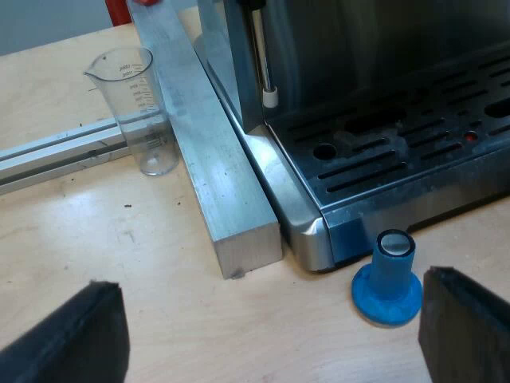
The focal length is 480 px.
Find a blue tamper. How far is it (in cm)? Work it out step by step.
Location: (389, 280)
Edges: (353, 278), (417, 278)
Apparent size = 417 - 353 = 64 px
Actual size ~ 4.7 cm
Distance = focal length * actual size / apparent size = 480 * 4.7 / 64 = 35.2 cm
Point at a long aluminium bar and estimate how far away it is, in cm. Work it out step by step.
Location: (208, 152)
Edges: (177, 141), (230, 122)
Apparent size = sqrt((230 - 177)**2 + (141 - 122)**2) = 56 px
Actual size ~ 5.0 cm
Distance = focal length * actual size / apparent size = 480 * 5.0 / 56 = 42.9 cm
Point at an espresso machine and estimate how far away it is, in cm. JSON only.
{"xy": [374, 104], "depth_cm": 42.7}
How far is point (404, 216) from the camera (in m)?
0.37
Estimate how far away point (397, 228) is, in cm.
37.2
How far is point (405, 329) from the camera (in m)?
0.34
